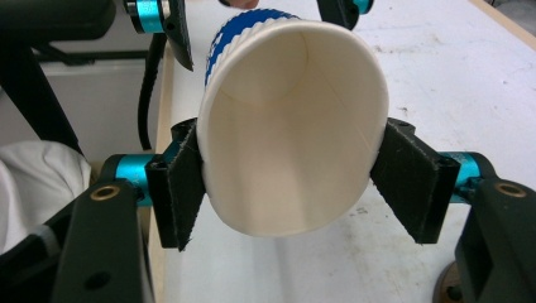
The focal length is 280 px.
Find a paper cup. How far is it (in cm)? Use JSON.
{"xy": [292, 119], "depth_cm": 15.2}
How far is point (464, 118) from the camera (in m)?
0.306
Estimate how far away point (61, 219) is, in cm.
7.0
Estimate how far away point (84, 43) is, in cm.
145.5
